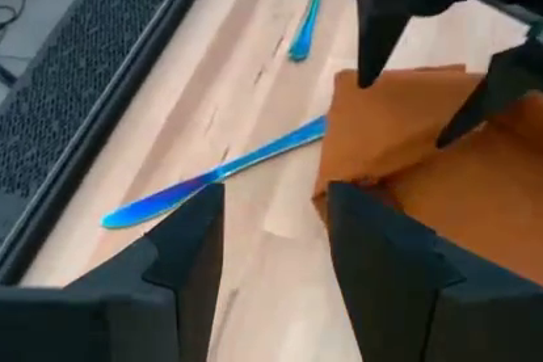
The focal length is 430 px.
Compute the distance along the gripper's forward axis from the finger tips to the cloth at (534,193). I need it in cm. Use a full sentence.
The gripper's remaining advance to be level with the cloth at (534,193) is 13.1 cm.
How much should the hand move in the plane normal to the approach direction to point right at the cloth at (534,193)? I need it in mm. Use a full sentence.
To line the gripper up with the cloth at (534,193) in its own frame, it should move 168 mm to the right and 68 mm down.
